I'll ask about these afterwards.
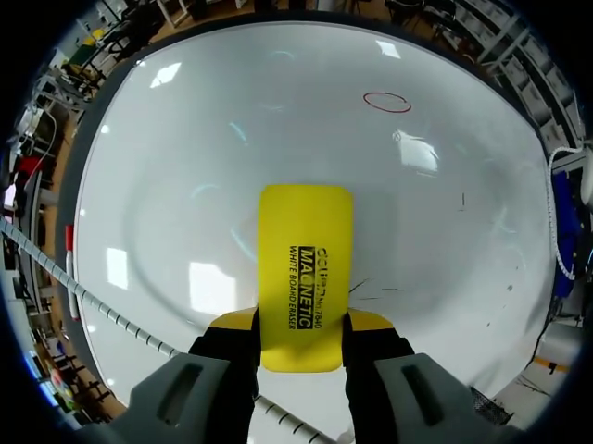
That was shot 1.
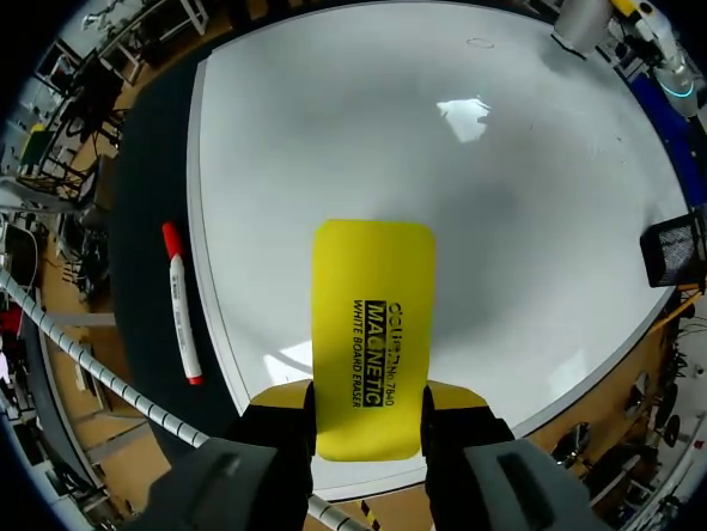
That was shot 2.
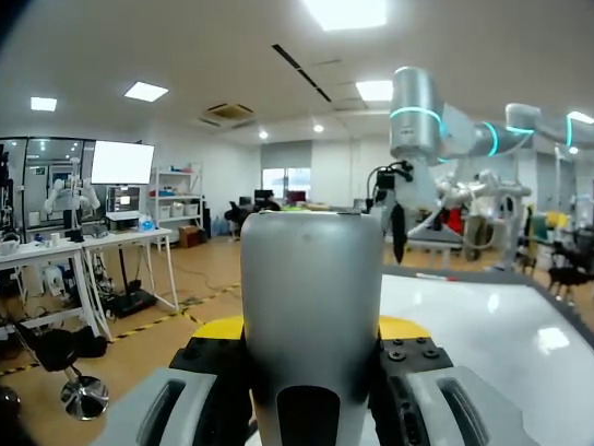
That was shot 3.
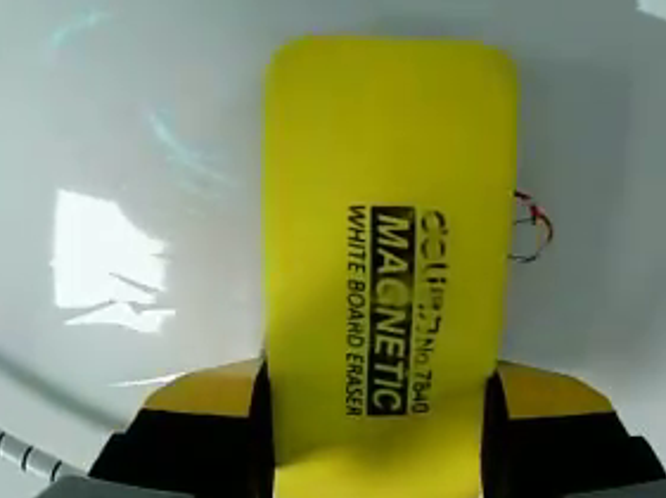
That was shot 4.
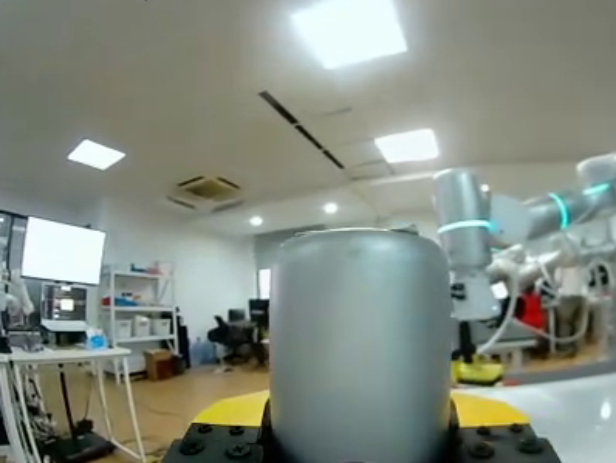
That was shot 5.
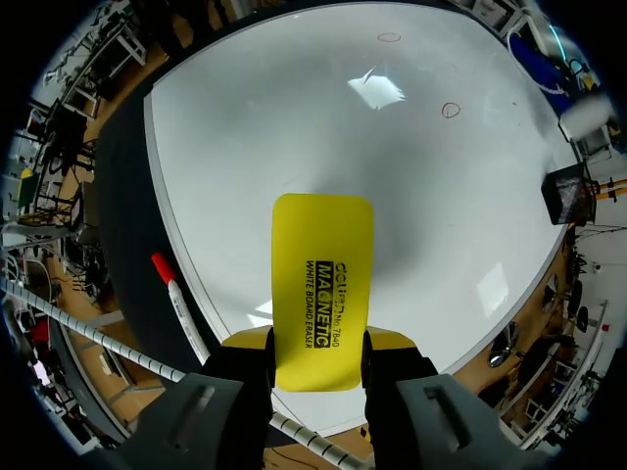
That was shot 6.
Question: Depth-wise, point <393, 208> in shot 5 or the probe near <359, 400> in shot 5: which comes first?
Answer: the probe near <359, 400> in shot 5

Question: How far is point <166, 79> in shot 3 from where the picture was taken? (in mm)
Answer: 2366 millimeters

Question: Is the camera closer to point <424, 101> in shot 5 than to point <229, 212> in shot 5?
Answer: yep

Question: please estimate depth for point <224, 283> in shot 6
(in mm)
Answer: 177 millimeters

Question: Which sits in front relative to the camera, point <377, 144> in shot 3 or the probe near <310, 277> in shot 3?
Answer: the probe near <310, 277> in shot 3

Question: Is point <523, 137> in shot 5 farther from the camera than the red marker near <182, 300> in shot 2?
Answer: yep

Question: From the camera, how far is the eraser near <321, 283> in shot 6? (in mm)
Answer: 88 millimeters

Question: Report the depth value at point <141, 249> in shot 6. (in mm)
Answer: 182 millimeters

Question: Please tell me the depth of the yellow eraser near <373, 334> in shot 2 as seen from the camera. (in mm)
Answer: 87 millimeters

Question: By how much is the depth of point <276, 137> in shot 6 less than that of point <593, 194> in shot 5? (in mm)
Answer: 380 millimeters

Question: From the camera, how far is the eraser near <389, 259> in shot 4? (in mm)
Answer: 88 millimeters

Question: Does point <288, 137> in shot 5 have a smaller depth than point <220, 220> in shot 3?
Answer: yep

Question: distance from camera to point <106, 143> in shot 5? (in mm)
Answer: 2974 millimeters

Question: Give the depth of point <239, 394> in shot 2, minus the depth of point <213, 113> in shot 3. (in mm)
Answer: -3672 millimeters

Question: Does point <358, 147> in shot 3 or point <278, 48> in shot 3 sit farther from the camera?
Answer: point <358, 147> in shot 3

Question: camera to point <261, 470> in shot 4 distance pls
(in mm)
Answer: 84 millimeters

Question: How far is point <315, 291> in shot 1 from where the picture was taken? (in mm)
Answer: 88 millimeters

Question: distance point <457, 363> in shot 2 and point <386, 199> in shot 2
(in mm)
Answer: 133 millimeters

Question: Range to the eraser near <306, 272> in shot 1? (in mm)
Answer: 88 millimeters

